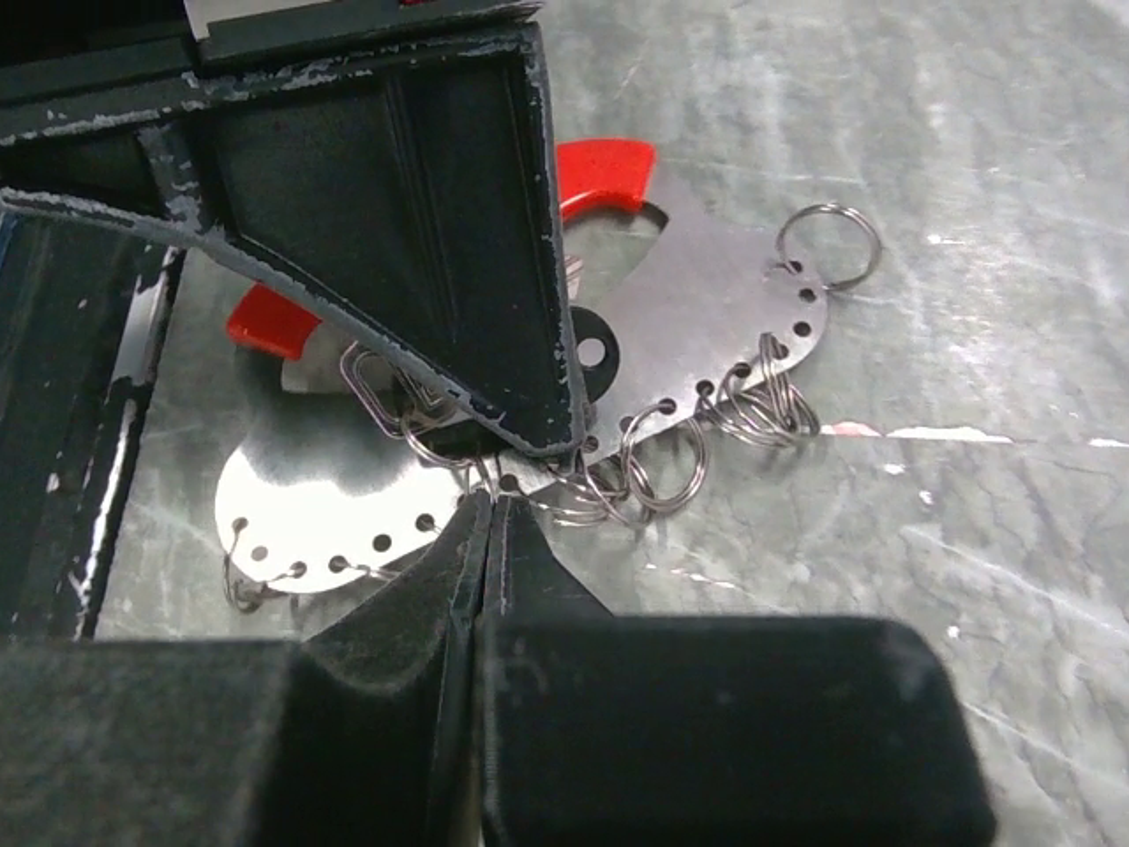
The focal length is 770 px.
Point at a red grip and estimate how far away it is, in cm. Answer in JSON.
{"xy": [605, 166], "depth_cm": 20.3}
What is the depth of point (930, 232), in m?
0.19
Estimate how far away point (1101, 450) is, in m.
0.17
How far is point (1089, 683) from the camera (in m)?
0.15
